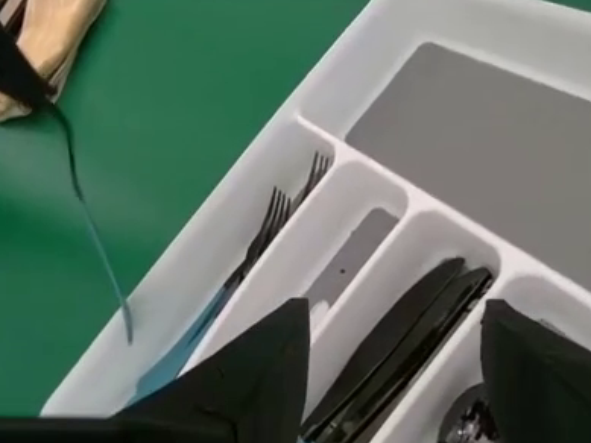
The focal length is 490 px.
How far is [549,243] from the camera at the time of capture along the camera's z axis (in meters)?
0.246

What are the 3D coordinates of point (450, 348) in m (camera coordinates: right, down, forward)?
(0.070, 0.057, 0.216)

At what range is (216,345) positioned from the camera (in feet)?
0.979

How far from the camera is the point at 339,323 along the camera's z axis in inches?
10.24

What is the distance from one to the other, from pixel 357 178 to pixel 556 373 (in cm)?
22.9

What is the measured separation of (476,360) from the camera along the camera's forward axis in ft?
0.734

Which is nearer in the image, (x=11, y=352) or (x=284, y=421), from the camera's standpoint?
(x=284, y=421)

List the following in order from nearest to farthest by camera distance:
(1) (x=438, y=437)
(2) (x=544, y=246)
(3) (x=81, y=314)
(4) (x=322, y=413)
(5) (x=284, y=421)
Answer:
(5) (x=284, y=421), (1) (x=438, y=437), (2) (x=544, y=246), (4) (x=322, y=413), (3) (x=81, y=314)

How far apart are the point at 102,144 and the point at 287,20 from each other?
0.731 feet

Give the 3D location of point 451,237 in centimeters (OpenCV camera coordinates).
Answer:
(8.3, 0.8, 25.3)

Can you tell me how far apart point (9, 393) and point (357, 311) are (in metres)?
0.332

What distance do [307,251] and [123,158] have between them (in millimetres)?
259

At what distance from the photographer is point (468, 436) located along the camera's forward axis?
0.210 metres

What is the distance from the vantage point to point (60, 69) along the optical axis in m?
0.606

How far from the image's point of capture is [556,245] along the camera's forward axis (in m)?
0.243

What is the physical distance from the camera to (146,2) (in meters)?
0.588

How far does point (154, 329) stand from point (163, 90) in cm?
25.6

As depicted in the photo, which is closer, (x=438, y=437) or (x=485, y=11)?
(x=438, y=437)

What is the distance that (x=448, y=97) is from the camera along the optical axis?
1.033 ft

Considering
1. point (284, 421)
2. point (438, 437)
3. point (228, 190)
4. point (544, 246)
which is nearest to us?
point (284, 421)

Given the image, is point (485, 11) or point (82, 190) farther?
point (82, 190)

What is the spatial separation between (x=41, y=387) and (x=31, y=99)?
0.258 m

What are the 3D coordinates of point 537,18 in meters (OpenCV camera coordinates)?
(0.131, -0.110, 0.255)
